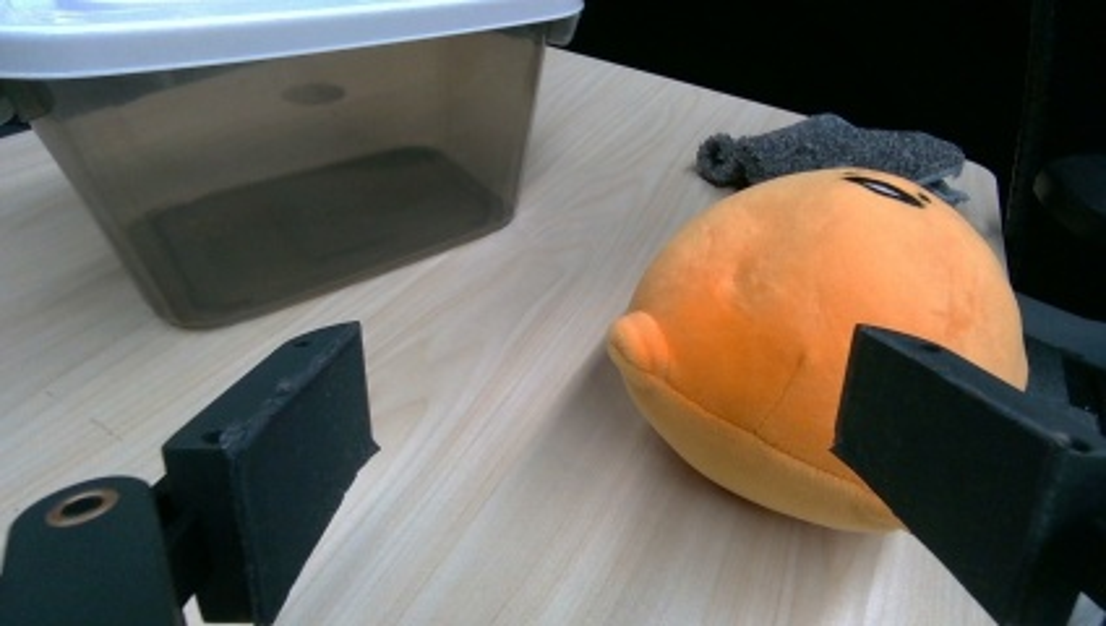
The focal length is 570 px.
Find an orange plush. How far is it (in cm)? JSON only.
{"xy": [838, 324], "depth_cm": 16.1}
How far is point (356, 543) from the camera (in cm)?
19.2
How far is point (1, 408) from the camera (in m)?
0.219
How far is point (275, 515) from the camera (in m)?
0.069
